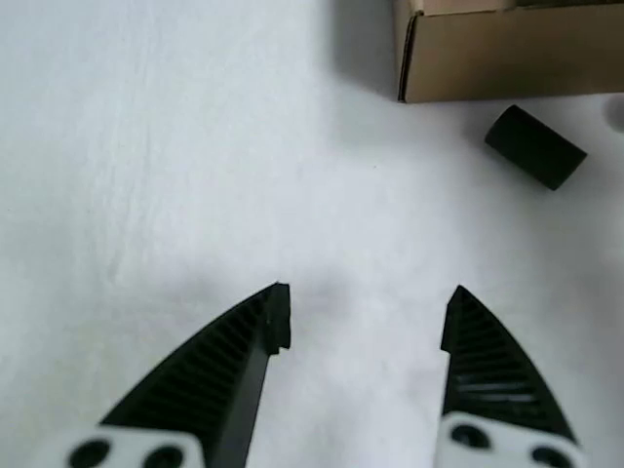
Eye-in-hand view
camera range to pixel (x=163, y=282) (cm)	18.5
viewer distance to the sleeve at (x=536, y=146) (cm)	17.7
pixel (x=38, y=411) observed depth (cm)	17.2
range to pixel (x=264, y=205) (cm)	19.3
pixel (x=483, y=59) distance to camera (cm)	17.5
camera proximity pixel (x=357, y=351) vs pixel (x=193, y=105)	pixel (x=357, y=351)
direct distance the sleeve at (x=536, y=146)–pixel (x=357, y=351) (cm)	10.9
